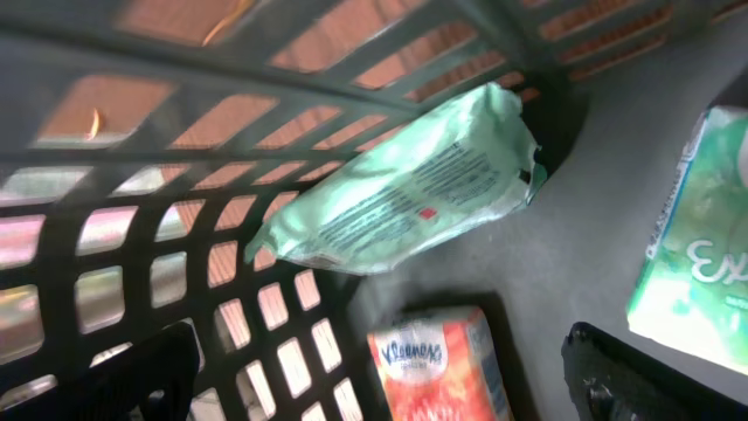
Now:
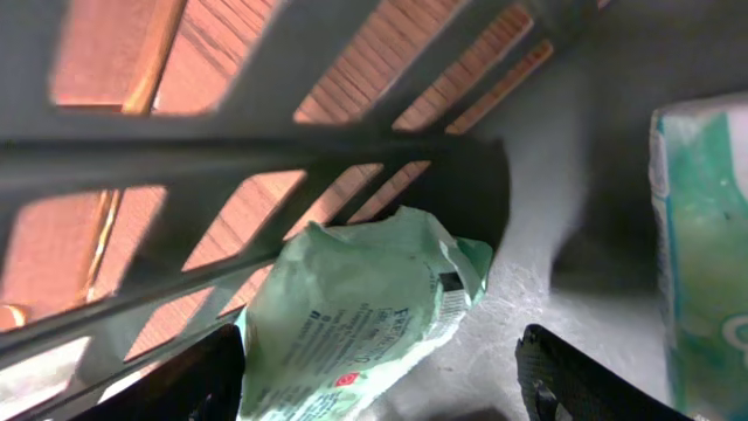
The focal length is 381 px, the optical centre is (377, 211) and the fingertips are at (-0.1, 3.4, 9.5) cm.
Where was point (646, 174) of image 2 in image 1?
[683, 146]
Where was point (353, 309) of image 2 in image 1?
[478, 152]
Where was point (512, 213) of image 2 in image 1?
[572, 152]
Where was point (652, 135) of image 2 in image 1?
[699, 121]
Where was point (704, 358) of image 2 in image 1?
[668, 264]
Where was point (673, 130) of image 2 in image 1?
[715, 117]
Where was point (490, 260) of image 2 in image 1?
[541, 182]
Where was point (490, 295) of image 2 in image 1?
[531, 207]
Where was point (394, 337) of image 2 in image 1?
[480, 190]
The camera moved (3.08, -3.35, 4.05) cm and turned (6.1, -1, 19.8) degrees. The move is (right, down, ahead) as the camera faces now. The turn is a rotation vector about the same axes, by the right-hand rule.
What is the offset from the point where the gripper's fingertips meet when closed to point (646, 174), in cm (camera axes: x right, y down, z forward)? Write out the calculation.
In image 1: (683, 146)
Lens distortion: small
With the camera's turn undone = (683, 146) rotated by (-6.1, 1, -19.8) degrees = (653, 87)
Disparity in y = 87 - 174 = -87 px
Pixels from centre = 87 - 211 = -124 px
Depth = (focal length × move down - pixels from centre × move ahead) / disparity = (381 × (-3.35) - (-124) × 4.05) / (-87) = (-1276.35 - (-502.2)) / (-87) = -774.15 / (-87) = 8.9 cm
Right of the camera = (x - centre x) × depth / focal length = (646 - 377) × 8.9 / 381 = 6.3 cm
Down from the camera = (y - centre y) × depth / focal length = (174 - 211) × 8.9 / 381 = -0.9 cm
Offset = (right, down, depth) - fingertips = (6.3, -0.9, 8.9) - (-0.1, 3.4, 9.5) = (6.4, -4.3, -0.6) cm
Would closing now pinch that exact spot? no
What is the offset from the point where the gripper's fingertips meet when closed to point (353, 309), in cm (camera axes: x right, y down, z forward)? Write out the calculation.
In image 1: (478, 152)
Lens distortion: small
With the camera's turn undone = (478, 152) rotated by (-6.1, 1, -19.8) degrees = (465, 161)
Disparity in y = 161 - 309 = -148 px
Pixels from centre = 161 - 211 = -50 px
Depth = (focal length × move down - pixels from centre × move ahead) / disparity = (381 × (-3.35) - (-50) × 4.05) / (-148) = (-1276.35 - (-202.5)) / (-148) = -1073.85 / (-148) = 7.3 cm
Right of the camera = (x - centre x) × depth / focal length = (353 - 377) × 7.3 / 381 = -0.5 cm
Down from the camera = (y - centre y) × depth / focal length = (309 - 211) × 7.3 / 381 = 1.9 cm
Offset = (right, down, depth) - fingertips = (-0.5, 1.9, 7.3) - (-0.1, 3.4, 9.5) = (-0.4, -1.5, -2.2) cm
Would closing now pinch that exact spot? no
